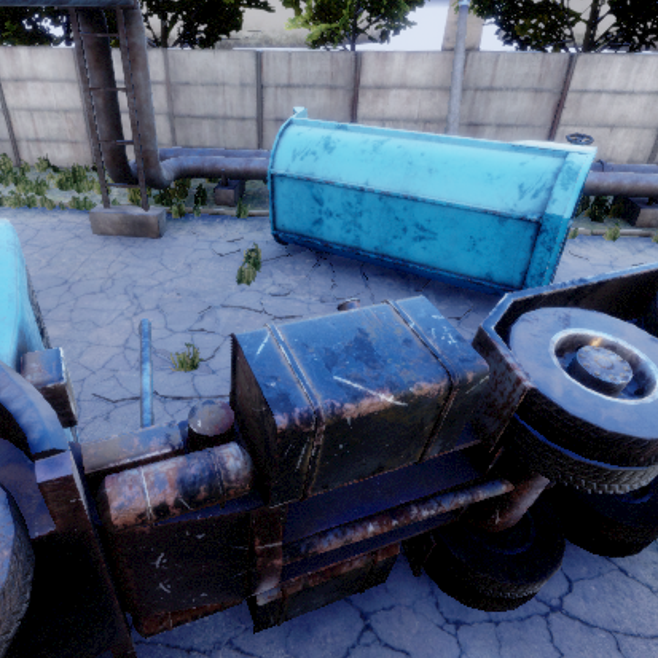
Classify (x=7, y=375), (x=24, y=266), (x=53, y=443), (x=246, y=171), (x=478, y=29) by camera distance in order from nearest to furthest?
(x=53, y=443) → (x=7, y=375) → (x=24, y=266) → (x=246, y=171) → (x=478, y=29)

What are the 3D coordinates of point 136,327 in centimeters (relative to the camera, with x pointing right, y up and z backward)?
(-345, 2, -872)

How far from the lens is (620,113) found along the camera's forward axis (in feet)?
51.4

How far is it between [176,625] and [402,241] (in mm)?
7595

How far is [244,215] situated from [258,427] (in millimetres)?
11171

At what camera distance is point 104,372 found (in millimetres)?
7577

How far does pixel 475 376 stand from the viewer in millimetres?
3151

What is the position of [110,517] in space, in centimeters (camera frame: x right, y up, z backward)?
(-122, -105, -270)

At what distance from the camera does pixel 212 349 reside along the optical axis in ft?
26.9

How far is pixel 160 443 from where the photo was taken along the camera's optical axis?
3072 millimetres

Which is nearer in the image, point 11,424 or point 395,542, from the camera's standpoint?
point 11,424

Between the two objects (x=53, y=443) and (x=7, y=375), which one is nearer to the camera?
(x=53, y=443)

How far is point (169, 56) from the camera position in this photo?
49.3 feet

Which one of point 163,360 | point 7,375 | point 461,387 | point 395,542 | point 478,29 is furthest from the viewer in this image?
point 478,29

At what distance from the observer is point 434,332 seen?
3.35 m

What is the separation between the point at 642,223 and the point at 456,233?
766 cm

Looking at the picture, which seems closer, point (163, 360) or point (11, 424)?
point (11, 424)

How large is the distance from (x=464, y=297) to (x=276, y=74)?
9534mm

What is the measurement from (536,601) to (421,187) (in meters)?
6.55

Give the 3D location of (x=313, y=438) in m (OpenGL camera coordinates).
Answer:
(-0.10, -0.61, -2.80)

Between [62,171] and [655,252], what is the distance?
1665 cm

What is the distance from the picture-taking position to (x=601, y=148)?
16.2 meters

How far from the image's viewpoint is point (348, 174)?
9757 millimetres
